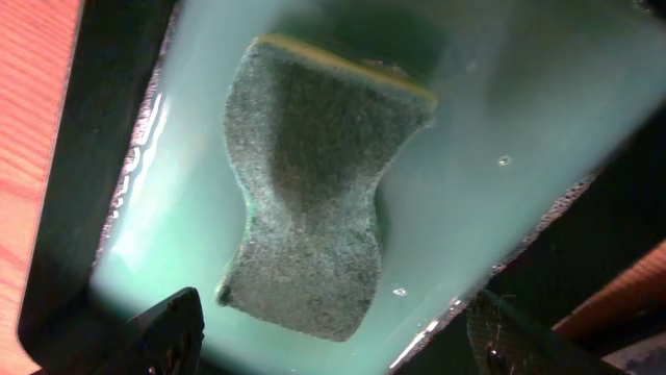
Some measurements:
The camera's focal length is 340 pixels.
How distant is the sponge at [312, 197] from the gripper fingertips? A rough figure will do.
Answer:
2 in
